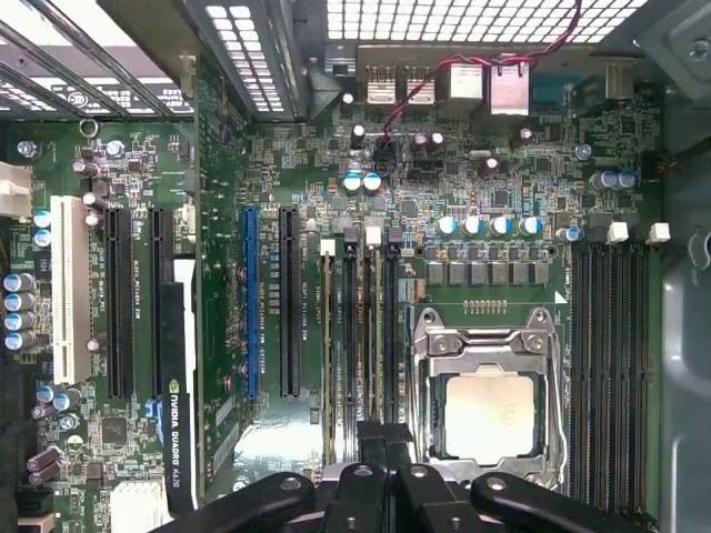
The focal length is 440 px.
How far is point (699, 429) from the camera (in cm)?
20.1
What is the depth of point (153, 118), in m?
0.208
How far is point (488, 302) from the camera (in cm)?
21.7
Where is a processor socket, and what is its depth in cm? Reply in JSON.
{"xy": [483, 412], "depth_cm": 21.1}
